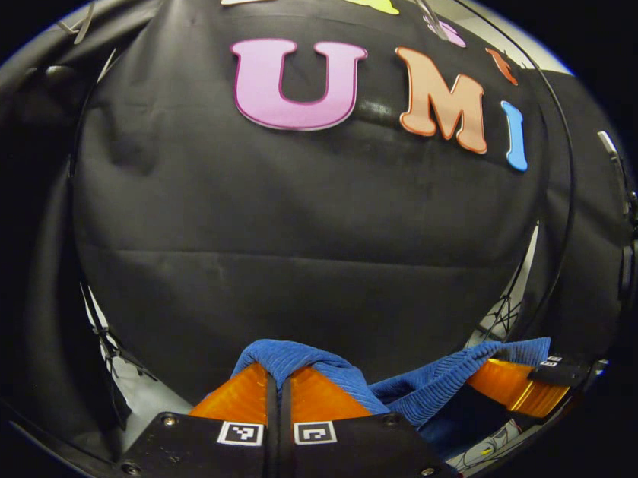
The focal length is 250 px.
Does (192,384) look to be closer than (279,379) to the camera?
No

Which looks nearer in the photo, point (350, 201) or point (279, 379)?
point (279, 379)

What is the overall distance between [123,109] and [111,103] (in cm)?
4.1

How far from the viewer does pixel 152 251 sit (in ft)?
1.25

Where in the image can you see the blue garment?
[402, 392]

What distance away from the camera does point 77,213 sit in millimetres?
301

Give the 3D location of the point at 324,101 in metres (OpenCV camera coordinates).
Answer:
(0.024, -0.333, 0.444)

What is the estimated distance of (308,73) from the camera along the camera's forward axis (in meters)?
0.42

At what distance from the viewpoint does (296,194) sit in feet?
1.53

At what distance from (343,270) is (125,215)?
1.515 feet

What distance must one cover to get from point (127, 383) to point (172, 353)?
1.537 ft

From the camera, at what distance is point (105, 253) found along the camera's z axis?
0.34 m

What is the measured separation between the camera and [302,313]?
19.30 inches

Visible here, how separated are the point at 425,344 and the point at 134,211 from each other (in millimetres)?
851

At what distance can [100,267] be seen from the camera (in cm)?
34.2

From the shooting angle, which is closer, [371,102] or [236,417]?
[236,417]

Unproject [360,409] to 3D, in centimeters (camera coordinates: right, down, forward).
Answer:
(2.2, 8.3, 8.0)

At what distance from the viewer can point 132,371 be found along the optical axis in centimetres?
58.9
